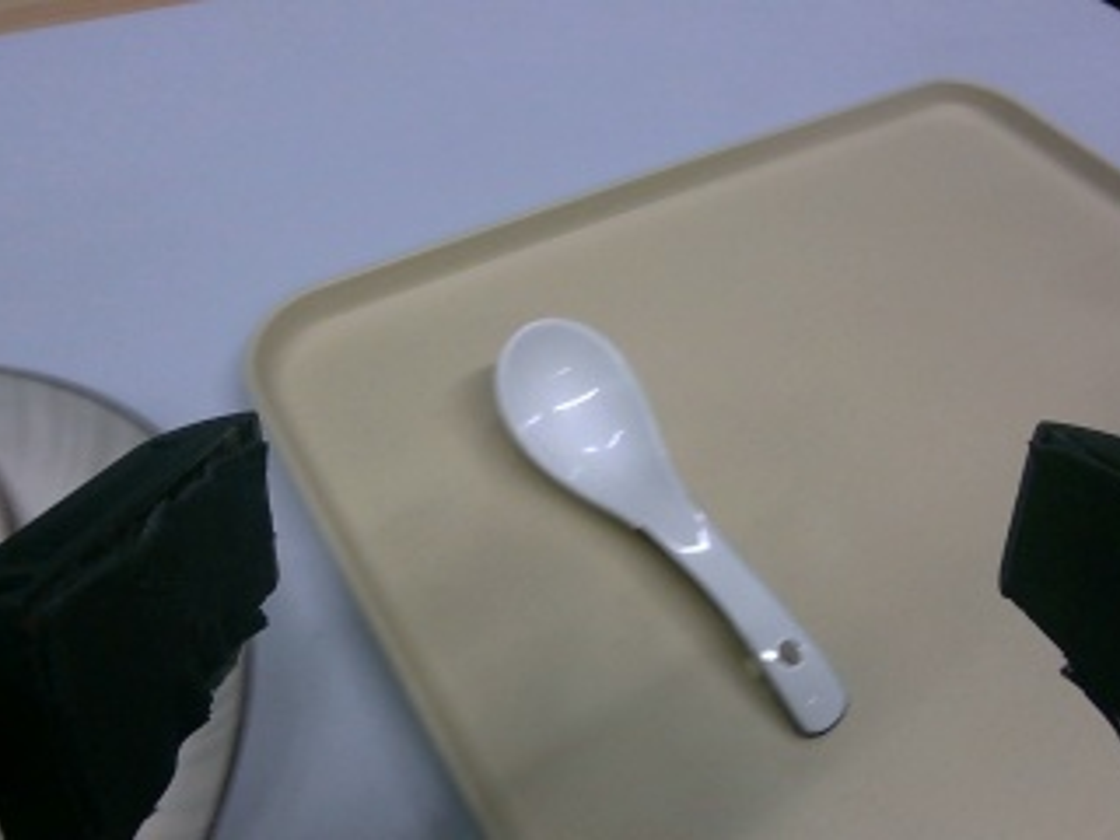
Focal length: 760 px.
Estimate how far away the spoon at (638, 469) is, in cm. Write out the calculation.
True span ≈ 12.4 cm
Endpoints: (510, 339), (825, 658)
Apparent span = sqrt((825 - 510)^2 + (658 - 339)^2) = 448 px
Depth = focal length * true span / apparent span = 760 * 12.4 / 448 = 21.0 cm
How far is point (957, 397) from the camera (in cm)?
26.7
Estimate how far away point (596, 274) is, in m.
0.280
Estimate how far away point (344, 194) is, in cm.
29.4
